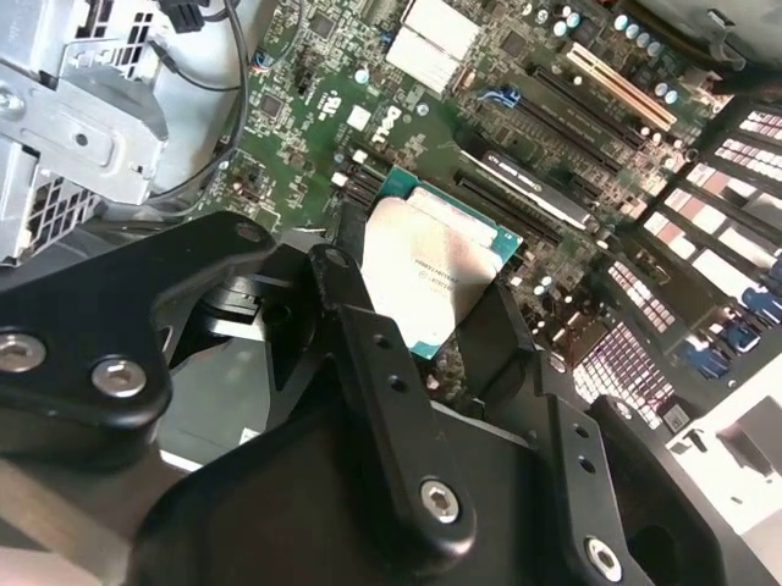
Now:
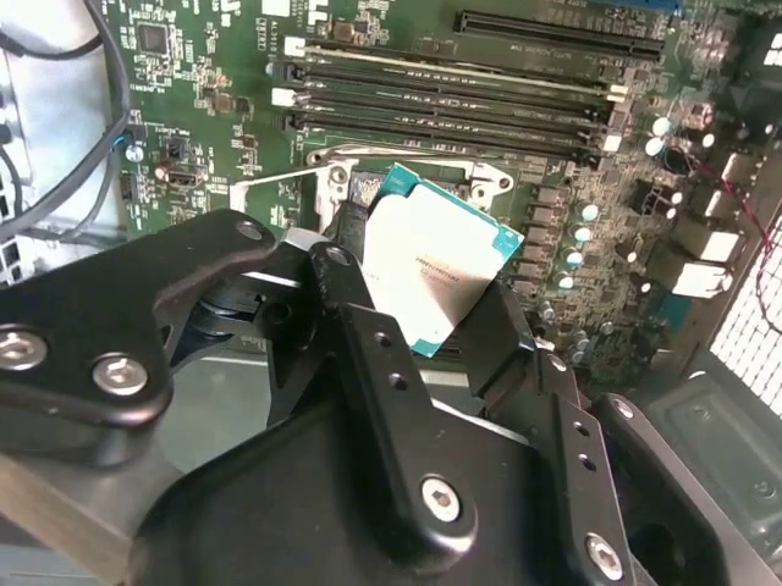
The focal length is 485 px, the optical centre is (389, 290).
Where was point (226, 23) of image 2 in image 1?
[321, 118]
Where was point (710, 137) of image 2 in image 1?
[569, 297]
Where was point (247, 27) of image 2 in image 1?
[333, 125]
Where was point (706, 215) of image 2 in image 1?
[553, 339]
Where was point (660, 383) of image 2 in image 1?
hidden
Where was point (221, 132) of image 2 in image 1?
[286, 175]
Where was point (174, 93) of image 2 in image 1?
[267, 141]
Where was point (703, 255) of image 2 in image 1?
hidden
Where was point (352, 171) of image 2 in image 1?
hidden
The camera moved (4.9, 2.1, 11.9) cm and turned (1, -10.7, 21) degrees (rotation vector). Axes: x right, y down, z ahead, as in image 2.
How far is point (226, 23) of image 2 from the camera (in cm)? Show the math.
Match in image 1: (321, 118)
Lens distortion: small
With the camera's turn undone = (321, 118) rotated by (-1, 10.7, -21) degrees = (356, 149)
Parallax in x = 356 - 226 = 130 px
Pixels from centre = 356 - 389 = -33 px
Depth = (focal length · move right - pixels from centre · move ahead) / parallax = (485 · 4.9 - (-33) · 11.9) / 130 = (2376.5 - (-392.7)) / 130 = 2769.2 / 130 = 21.3 cm
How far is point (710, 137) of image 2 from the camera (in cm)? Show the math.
Match in image 1: (569, 297)
Lens distortion: small
With the camera's turn undone = (569, 297) rotated by (-1, 10.7, -21) degrees = (670, 218)
Parallax in y = 218 - 137 = 81 px
Pixels from centre = 218 - 290 = -72 px
Depth = (focal length · move down - pixels from centre · move ahead) / parallax = (485 · 2.1 - (-72) · 11.9) / 81 = (1018.5 - (-856.8)) / 81 = 1875.3 / 81 = 23.2 cm
